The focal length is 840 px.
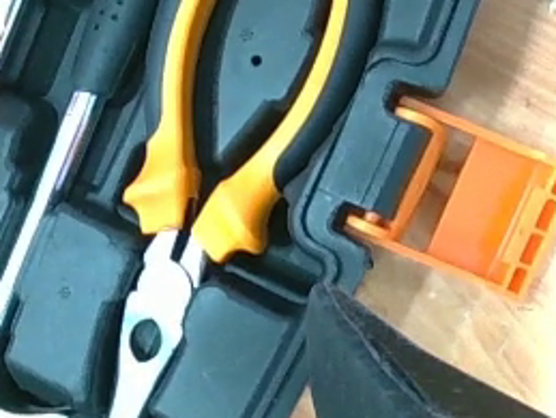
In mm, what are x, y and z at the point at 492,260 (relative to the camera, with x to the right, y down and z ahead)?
(52, 13, 214)

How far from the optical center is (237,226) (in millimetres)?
212

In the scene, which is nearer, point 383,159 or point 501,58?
point 383,159

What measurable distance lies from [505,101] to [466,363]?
68 mm

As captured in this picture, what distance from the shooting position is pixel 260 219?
21.5 cm

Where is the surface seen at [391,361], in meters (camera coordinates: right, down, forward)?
(0.014, 0.019, 0.109)

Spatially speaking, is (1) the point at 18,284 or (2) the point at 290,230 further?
(1) the point at 18,284

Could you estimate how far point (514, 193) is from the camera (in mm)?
213

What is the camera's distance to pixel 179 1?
0.217 m

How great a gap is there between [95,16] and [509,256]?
12.7cm

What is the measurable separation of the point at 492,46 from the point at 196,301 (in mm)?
101

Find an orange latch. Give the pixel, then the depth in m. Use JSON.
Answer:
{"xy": [477, 191], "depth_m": 0.215}

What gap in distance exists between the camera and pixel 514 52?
0.222 metres

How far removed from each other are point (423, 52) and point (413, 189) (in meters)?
0.033

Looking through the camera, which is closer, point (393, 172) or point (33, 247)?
point (393, 172)

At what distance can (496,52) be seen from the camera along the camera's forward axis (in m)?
0.224

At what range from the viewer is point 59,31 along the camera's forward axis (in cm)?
24.1

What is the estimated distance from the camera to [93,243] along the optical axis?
0.222 meters
